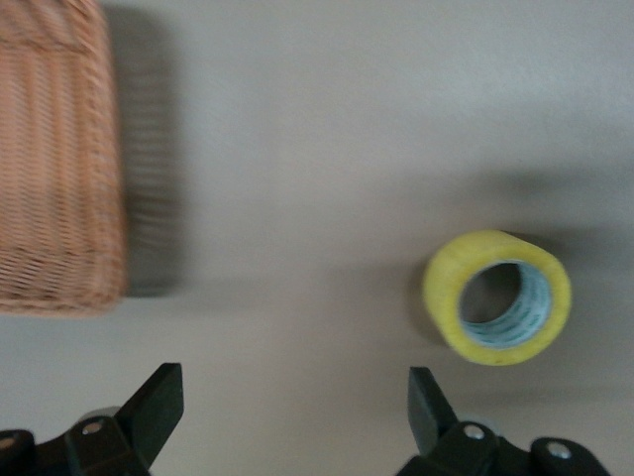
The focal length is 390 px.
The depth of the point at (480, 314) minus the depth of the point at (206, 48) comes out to 5.7 cm.
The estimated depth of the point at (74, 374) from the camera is 38.2 cm.
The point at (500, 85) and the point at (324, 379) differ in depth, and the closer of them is the point at (500, 85).
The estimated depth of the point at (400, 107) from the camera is 32.3 cm.
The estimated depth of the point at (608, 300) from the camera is 36.4 cm.
